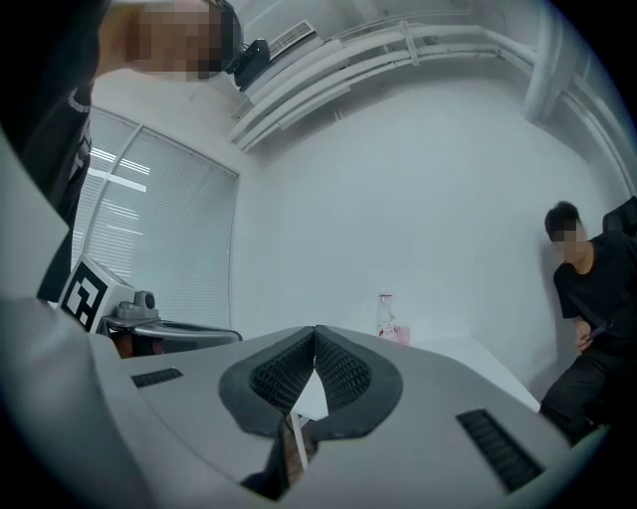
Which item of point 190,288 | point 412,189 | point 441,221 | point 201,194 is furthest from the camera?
point 201,194

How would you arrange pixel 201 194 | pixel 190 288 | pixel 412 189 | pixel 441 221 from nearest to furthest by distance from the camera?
pixel 441 221 < pixel 412 189 < pixel 190 288 < pixel 201 194

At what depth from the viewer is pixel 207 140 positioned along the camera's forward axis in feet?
3.84

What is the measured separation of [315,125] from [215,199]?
4.391 feet

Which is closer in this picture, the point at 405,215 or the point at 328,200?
the point at 405,215

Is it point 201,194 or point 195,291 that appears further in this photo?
point 201,194

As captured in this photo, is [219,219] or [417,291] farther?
[219,219]

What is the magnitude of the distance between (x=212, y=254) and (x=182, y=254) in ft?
0.82

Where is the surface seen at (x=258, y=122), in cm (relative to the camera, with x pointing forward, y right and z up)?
(133.3, -65.9, 147.6)

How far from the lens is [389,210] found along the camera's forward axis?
0.87 meters

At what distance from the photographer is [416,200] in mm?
789

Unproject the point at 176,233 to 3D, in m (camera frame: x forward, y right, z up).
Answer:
(0.908, -1.077, 0.146)

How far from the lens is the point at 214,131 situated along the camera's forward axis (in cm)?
123.4

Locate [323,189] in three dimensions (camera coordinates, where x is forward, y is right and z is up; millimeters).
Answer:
(1162, 63, 509)

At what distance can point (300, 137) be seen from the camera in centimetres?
149.2

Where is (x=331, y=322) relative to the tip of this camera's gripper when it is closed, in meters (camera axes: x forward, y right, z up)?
(0.809, 0.109, -0.405)

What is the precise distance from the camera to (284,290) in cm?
116.2

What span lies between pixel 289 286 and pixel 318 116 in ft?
6.17

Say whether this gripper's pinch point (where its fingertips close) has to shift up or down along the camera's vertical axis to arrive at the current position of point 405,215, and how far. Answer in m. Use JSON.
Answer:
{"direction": "up", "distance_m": 0.275}

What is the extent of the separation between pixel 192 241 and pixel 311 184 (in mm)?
1104

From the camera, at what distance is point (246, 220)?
4.799 ft

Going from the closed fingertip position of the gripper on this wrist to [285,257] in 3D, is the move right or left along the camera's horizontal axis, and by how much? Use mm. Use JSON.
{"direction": "left", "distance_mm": 251}

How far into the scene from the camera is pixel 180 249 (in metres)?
0.92

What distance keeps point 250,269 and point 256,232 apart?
41.8 centimetres

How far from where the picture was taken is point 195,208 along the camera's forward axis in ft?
3.48

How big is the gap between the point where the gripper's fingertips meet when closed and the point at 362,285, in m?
0.83

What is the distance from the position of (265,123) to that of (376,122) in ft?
3.72
